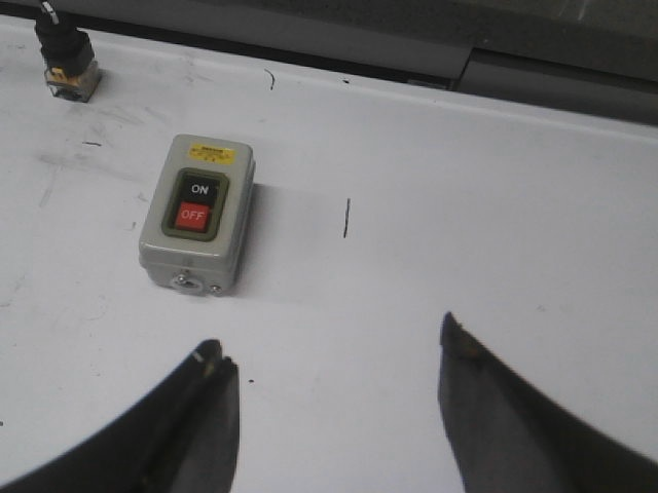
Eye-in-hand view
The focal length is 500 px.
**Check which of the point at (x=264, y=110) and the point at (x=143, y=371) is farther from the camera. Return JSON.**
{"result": "point at (x=264, y=110)"}

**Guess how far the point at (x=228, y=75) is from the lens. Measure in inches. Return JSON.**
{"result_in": 18.1}

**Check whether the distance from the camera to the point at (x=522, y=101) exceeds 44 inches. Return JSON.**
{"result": false}

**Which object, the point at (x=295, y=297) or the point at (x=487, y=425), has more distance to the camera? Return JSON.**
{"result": "point at (x=295, y=297)"}

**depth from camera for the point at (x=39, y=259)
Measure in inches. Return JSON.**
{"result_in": 13.5}

